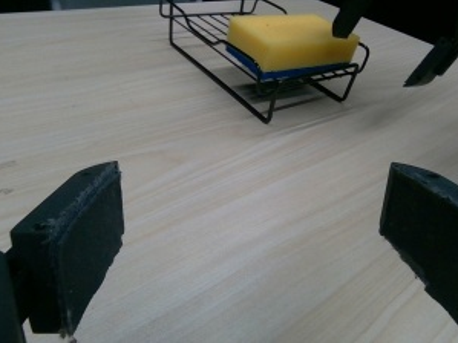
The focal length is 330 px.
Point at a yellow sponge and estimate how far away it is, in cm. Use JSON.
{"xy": [290, 42], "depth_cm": 28.8}
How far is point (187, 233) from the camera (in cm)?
20.4
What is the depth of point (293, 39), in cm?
29.0
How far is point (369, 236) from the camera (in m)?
0.220
